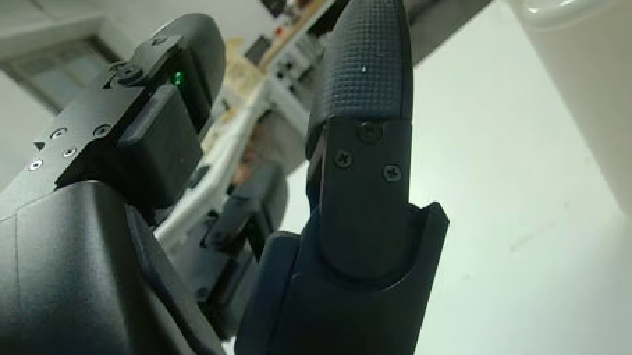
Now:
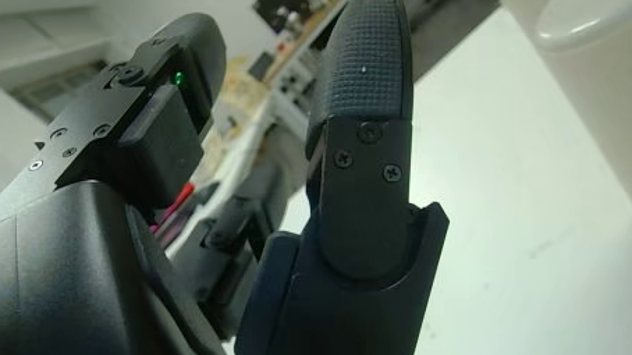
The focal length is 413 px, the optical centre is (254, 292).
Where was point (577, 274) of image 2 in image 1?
[556, 269]
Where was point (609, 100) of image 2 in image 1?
[595, 87]
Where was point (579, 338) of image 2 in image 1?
[554, 333]
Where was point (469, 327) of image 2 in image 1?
[447, 319]
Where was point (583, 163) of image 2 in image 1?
[570, 157]
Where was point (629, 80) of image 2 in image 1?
[617, 64]
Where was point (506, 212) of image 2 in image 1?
[490, 204]
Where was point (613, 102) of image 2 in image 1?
[600, 88]
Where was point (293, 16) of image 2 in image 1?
out of view
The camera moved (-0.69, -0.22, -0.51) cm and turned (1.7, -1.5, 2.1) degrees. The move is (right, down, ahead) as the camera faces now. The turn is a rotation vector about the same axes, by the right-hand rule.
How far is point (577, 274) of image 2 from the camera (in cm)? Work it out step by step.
Same point in image 1: (556, 269)
Lens distortion: small
Corrected for the turn = (556, 269) rotated by (-1.7, 1.5, -2.1) degrees = (572, 269)
Parallax in x = 572 − 577 = -5 px, too small to triangulate
Depth ≈ 19.2 cm
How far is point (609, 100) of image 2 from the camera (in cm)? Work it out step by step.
Same point in image 1: (595, 87)
Lens distortion: small
Corrected for the turn = (595, 87) rotated by (-1.7, 1.5, -2.1) degrees = (601, 85)
Parallax in y = 85 − 100 = -15 px
Pixels from centre = 85 − 292 = -207 px
Depth = (focal length × move down − pixels from centre × move ahead) ÷ parallax = (413 × (-0.22) − (-207) × (-0.51)) ÷ (-15) = (-90.86 − 105.57) ÷ (-15) = -196.43 ÷ (-15) = 13.1 cm
